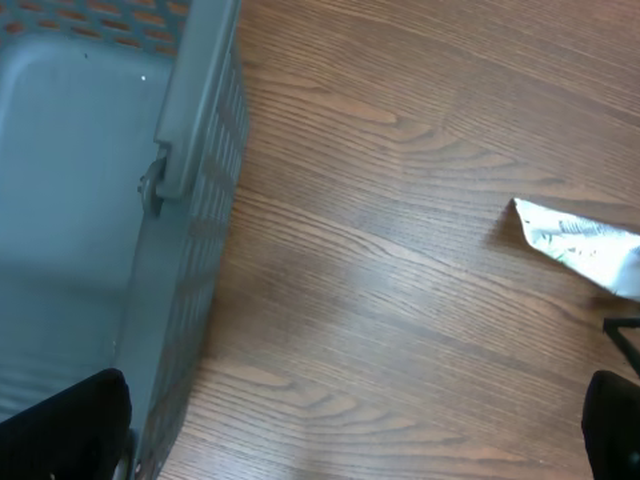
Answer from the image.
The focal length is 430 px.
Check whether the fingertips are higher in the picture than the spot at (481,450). Yes.
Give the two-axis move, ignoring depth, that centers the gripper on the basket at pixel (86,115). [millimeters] The offset is 249 millimeters to the left and 1 millimeter up.
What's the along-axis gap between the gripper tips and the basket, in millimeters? Around 344 millimeters to go.
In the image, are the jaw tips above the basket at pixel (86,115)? No.
